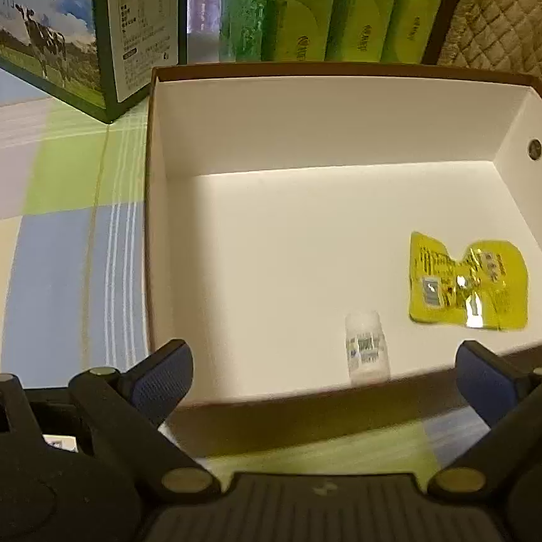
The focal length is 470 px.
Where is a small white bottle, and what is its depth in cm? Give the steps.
Pixel: (367, 350)
Edges: (345, 350), (386, 344)
Size in pixels = √((386 − 345)² + (350 − 344)²) = 41 px
True size ≈ 2.8 cm
Distance = focal length × true size ÷ size in pixels = 470 × 2.8 ÷ 41 = 32.1 cm
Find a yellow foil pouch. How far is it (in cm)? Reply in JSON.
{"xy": [465, 281], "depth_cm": 36.1}
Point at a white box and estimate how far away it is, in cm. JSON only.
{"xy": [337, 100], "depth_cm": 36.6}
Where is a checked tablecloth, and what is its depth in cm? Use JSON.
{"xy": [22, 244], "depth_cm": 32.6}
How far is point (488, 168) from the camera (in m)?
0.472
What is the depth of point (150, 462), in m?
0.063
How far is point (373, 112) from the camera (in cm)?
38.5
